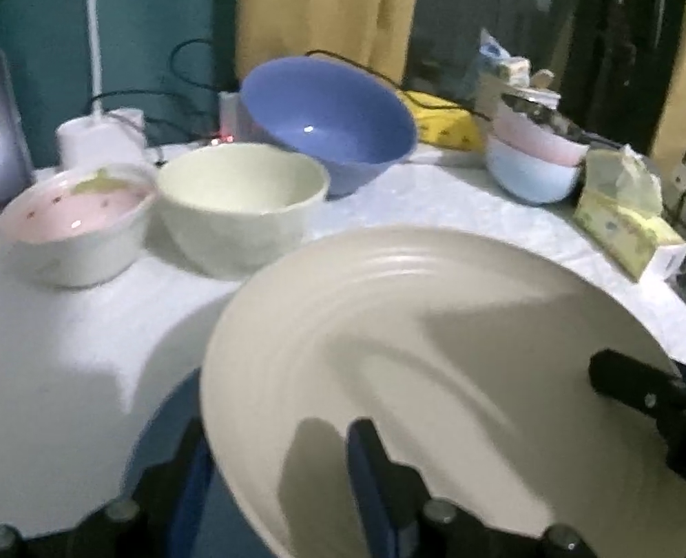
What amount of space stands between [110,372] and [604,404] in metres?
0.253

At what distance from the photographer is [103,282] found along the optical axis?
26.5cm

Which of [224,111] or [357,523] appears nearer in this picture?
[357,523]

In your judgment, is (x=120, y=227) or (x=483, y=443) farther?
(x=120, y=227)

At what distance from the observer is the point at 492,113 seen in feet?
1.783

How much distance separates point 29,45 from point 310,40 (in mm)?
311

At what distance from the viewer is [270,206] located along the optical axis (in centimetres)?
33.7

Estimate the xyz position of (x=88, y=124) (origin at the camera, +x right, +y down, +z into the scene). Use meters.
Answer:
(-0.243, -0.162, 0.344)

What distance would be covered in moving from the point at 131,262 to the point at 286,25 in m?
0.319

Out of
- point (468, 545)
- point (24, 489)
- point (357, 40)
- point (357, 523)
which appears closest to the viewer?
point (468, 545)

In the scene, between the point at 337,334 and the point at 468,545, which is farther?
the point at 337,334

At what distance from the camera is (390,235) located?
201mm

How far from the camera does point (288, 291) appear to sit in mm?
168

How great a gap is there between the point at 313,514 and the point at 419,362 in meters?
0.082

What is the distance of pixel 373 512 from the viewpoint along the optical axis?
0.083 m

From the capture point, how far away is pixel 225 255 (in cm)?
26.1

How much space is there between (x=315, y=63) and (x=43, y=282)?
12.83 inches

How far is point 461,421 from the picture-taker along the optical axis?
0.488 feet

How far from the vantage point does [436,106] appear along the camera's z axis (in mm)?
495

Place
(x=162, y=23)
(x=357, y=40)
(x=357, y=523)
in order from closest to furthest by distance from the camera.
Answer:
(x=357, y=523), (x=162, y=23), (x=357, y=40)

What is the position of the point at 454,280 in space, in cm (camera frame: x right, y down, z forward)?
(5.5, 0.0, 20.4)

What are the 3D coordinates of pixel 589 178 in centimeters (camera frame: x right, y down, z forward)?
(27.3, -11.5, 40.0)

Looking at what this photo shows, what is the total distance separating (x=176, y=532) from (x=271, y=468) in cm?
4.6
